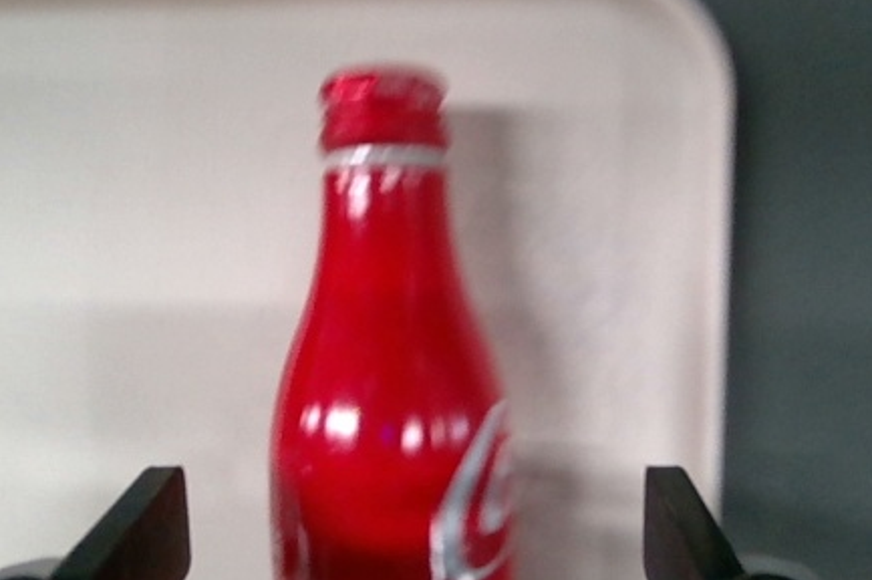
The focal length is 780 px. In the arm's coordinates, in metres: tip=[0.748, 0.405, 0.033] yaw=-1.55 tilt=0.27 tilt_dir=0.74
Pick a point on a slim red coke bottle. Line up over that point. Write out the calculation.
Slim red coke bottle: at (389, 417)
Spot straight below the gripper: (416, 471)
Error right in the picture ≈ -0.006 m
Error up in the picture ≈ 0.011 m
Picture right, in the arm's axes = (cos(yaw), sin(yaw)) = (cos(-1.55), sin(-1.55)) = (0.021, -1.000)
Picture up, in the arm's axes = (-sin(yaw), cos(yaw)) = (1.000, 0.021)
Move = error right * picture right + error up * picture up = -0.006 * (0.021, -1.000) + 0.011 * (1.000, 0.021) = (0.011, 0.006) m
Target = tip + move = (0.748, 0.405) + (0.011, 0.006) = (0.759, 0.411) m
Length of the move = sqrt(0.011^2 + 0.006^2) = 0.013 m
Lined up before the move (within 0.02 m)? 0.013 < 0.02, so yes
